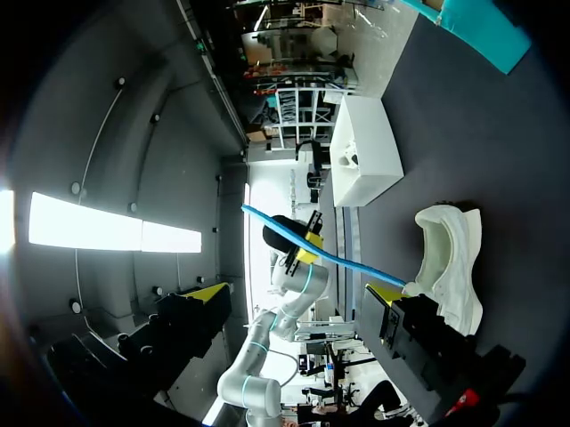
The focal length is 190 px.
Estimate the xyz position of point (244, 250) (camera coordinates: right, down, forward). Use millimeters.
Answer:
(-1427, 846, 4840)

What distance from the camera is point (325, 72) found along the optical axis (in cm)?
257.0

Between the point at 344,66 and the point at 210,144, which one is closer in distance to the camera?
the point at 344,66

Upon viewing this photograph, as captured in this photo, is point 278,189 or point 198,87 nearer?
point 198,87

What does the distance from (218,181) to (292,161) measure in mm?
2182

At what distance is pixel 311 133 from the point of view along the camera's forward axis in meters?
4.558

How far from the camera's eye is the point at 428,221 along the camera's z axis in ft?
0.834

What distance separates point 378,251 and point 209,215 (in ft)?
15.006

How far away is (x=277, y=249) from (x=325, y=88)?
11.146 ft

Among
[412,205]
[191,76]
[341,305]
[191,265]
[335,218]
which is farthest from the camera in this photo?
[191,265]

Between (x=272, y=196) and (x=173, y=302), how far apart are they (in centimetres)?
510.5

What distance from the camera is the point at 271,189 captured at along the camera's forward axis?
5.111m

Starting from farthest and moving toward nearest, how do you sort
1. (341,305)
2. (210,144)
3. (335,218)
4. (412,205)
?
(210,144)
(335,218)
(341,305)
(412,205)

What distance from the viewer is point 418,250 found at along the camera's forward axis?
1.338 feet

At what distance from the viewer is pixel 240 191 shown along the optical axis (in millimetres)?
5067

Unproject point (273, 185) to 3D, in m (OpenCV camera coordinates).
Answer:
(-0.660, -0.933, 5.118)

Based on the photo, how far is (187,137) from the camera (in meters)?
3.222

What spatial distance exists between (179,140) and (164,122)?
597mm

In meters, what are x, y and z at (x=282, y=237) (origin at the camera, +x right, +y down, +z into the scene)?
(-0.029, 0.038, 0.370)

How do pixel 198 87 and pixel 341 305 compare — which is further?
pixel 198 87

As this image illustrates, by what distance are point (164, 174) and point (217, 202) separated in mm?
2272

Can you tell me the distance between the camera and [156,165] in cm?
239.8

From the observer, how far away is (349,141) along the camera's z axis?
0.739 meters
